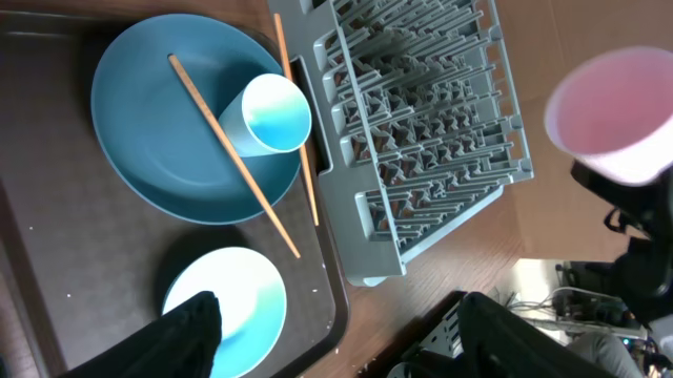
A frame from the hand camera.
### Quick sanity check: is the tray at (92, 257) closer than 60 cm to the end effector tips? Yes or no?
Yes.

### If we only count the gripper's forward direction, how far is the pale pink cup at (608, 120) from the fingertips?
Approx. 14 cm.

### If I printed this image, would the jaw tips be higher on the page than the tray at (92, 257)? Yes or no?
No.

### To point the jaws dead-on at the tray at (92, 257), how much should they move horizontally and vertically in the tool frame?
21 cm to the left, 11 cm down.

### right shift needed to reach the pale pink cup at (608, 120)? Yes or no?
Yes.

